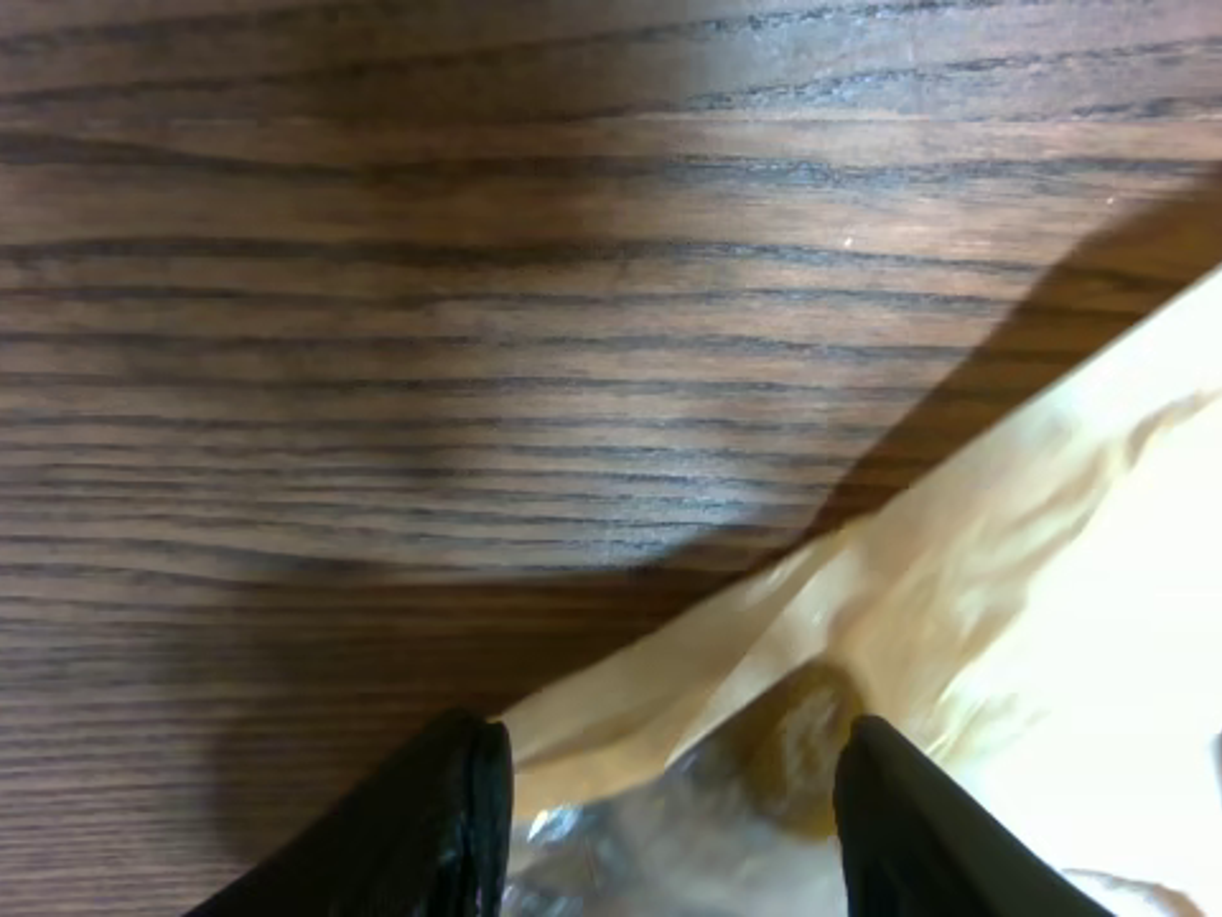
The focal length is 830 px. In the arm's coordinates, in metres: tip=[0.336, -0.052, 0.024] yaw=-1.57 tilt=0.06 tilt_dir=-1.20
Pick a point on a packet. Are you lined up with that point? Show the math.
Packet: at (1149, 612)
Where the gripper would land: (651, 592)
Error right in the picture ≈ 0.073 m
Error up in the picture ≈ 0.000 m
Picture right, in the arm's axes = (cos(yaw), sin(yaw)) = (cos(-1.57), sin(-1.57)) = (0.001, -1.000)
Picture up, in the arm's axes = (-sin(yaw), cos(yaw)) = (1.000, 0.001)
Move = error right * picture right + error up * picture up = 0.073 * (0.001, -1.000) + 0.000 * (1.000, 0.001) = (0.000, -0.073) m
Target = tip + move = (0.336, -0.052) + (0.000, -0.073) = (0.336, -0.125) m
Length of the move = sqrt(0.000^2 + (-0.073)^2) = 0.073 m
Lined up (within 0.02 m)? 0.073 >= 0.02, so no
